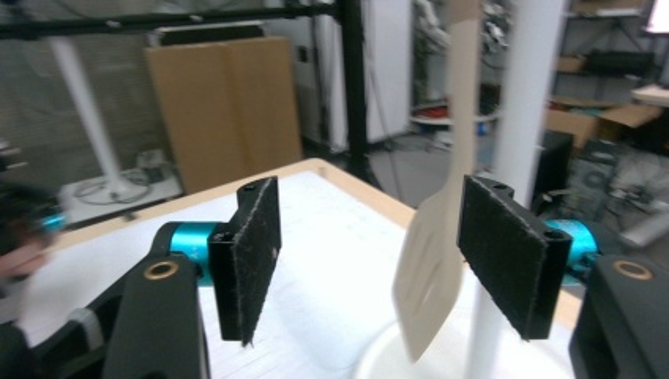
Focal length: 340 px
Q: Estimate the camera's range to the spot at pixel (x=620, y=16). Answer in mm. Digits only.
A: 2227
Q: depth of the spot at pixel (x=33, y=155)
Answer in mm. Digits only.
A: 2134
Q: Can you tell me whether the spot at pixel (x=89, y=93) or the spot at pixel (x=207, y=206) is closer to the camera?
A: spot at pixel (x=207, y=206)
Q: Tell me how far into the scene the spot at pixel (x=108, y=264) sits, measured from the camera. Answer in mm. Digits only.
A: 521
